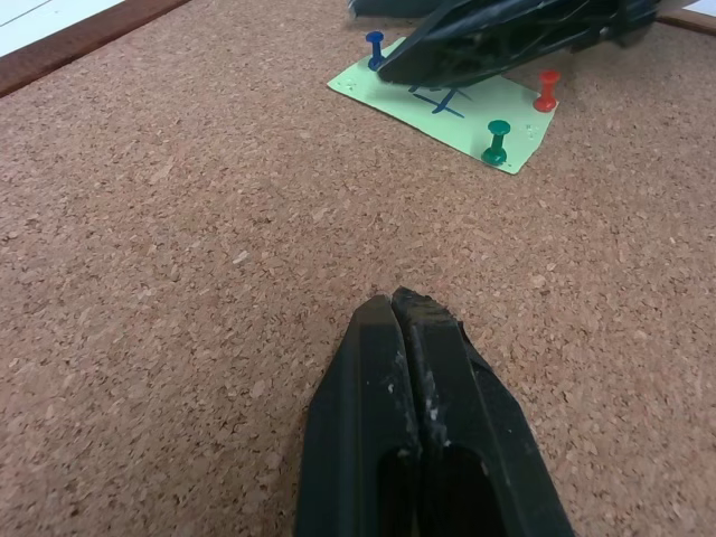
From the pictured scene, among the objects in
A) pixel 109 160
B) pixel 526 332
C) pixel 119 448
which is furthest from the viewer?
pixel 109 160

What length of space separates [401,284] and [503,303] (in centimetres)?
2.6

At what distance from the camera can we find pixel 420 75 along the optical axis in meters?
0.151

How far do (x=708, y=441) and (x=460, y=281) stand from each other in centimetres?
6.2

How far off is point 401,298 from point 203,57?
133 mm

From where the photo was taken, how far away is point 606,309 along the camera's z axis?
0.362 ft

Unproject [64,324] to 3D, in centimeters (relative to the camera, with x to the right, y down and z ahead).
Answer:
(-6.6, 1.2, 9.8)

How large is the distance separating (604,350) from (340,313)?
0.206 feet

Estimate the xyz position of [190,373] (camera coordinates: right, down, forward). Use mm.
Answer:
(-36, 22, 94)

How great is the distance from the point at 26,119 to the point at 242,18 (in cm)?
9.7

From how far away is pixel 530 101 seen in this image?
0.166m

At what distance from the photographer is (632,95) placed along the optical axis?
0.175 m

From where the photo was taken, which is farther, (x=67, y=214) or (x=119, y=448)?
(x=67, y=214)

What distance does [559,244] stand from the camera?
0.123 m

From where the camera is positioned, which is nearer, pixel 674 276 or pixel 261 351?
pixel 261 351

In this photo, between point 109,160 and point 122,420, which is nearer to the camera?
point 122,420

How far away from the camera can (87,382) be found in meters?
0.091

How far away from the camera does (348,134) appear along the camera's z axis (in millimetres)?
145

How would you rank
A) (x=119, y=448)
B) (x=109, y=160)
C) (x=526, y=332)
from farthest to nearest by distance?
(x=109, y=160), (x=526, y=332), (x=119, y=448)

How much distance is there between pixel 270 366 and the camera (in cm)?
9.6

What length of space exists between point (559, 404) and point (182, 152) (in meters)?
0.124

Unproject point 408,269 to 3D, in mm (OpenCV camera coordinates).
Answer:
(13, 0, 114)

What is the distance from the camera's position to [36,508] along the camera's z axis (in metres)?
0.077
